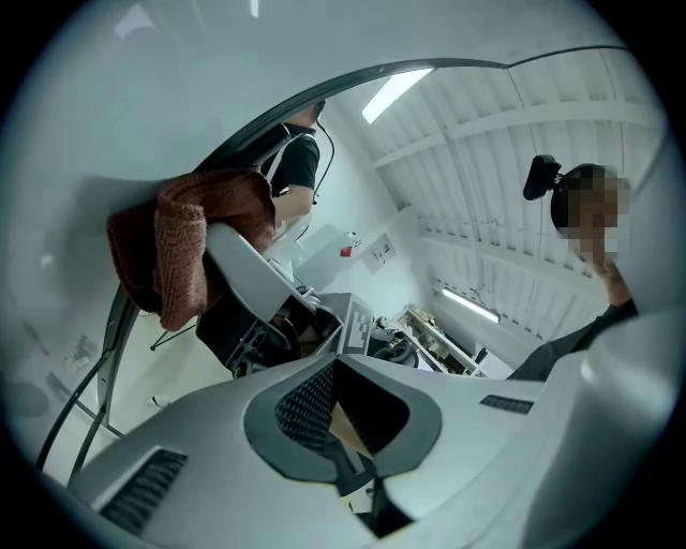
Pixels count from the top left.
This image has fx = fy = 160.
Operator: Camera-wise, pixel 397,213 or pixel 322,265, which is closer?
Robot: Pixel 322,265.
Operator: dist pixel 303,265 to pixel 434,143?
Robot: Around 202 centimetres.
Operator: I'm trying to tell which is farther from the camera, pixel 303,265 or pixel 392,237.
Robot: Pixel 392,237.
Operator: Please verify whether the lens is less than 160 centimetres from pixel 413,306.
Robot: No.
